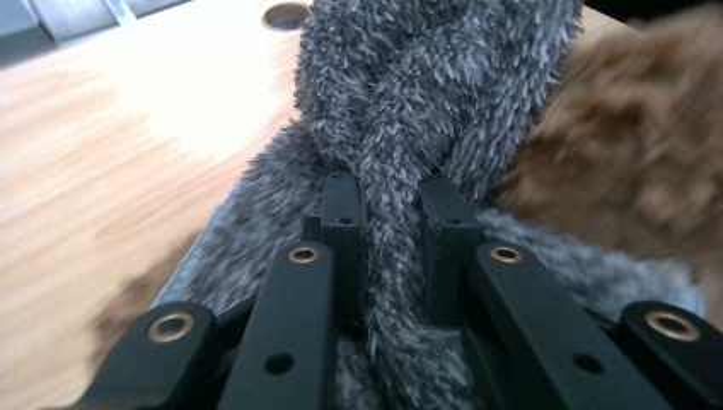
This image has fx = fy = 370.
Where along the depth axis is the grey fuzzy cloth at 427,94, counting from the camera?
1: 3 cm 2: 10 cm 3: 19 cm 4: 5 cm
Answer: 2
What depth does the camera see the surface at 52,234 at?
1: 23 cm 2: 49 cm 3: 104 cm
Answer: 1
Estimate the camera's range to the surface at 440,187.
1: 6 cm 2: 10 cm
Answer: 2
camera to the surface at 149,251 distance pls
1: 5 cm 2: 22 cm 3: 10 cm
Answer: 2
Tell me which of the surface at 70,380 and the surface at 173,132 sits nearer to the lens.
1: the surface at 70,380 2: the surface at 173,132
Answer: 1
Quick one: depth of the surface at 229,62?
1: 19 cm 2: 32 cm
Answer: 2
How far back from the lens is the surface at 222,65?
1: 51 cm 2: 20 cm 3: 32 cm
Answer: 3
How far would I have to move to get from the grey fuzzy cloth at 427,94 to the surface at 222,65 in a straight line?
1: 13 cm 2: 6 cm 3: 3 cm 4: 27 cm
Answer: 4
